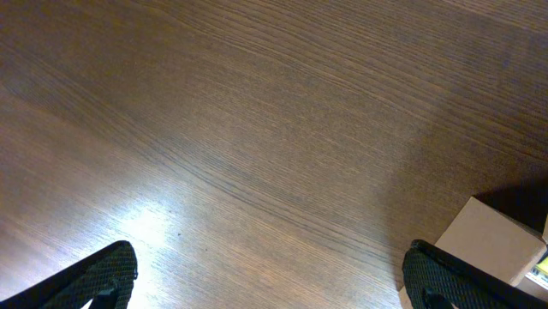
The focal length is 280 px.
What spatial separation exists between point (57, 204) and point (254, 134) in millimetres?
324

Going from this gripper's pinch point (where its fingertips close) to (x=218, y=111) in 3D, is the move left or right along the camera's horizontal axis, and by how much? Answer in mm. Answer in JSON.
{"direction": "left", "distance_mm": 65}

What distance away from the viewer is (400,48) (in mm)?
272

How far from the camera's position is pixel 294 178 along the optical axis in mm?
317

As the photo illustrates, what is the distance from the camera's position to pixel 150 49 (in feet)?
1.091

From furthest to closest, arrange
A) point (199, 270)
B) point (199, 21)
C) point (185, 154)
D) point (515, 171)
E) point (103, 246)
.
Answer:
point (103, 246)
point (199, 270)
point (185, 154)
point (199, 21)
point (515, 171)

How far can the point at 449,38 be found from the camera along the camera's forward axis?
261 mm

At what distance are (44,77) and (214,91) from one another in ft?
0.822

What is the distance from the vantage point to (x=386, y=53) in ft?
0.904

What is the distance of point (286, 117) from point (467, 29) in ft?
0.624

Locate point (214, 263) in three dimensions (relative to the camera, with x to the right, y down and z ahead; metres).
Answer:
(-0.079, 0.140, 0.360)

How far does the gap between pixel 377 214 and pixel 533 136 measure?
0.161 m

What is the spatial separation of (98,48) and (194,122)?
0.159 meters

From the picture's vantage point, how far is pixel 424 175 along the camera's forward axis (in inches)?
11.24

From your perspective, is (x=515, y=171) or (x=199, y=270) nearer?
(x=515, y=171)

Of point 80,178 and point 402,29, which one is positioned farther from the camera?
point 80,178

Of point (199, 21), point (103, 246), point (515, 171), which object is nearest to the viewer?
point (515, 171)

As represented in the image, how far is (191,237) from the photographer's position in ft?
1.185

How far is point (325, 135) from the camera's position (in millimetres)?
302

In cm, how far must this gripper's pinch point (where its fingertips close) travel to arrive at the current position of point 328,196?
22.5

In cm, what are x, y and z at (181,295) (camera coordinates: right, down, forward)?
(-13.0, 19.3, 38.1)

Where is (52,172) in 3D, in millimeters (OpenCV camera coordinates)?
(-322, 26, 398)

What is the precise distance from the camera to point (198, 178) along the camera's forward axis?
34.5cm

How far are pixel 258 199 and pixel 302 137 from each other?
0.091m

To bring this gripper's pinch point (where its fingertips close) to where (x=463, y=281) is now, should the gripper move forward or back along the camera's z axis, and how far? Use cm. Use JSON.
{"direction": "back", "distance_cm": 2.8}

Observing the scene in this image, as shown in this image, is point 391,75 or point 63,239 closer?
point 391,75

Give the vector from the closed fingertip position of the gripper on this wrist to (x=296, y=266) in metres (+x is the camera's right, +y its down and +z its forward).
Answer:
(0.027, 0.100, 0.239)
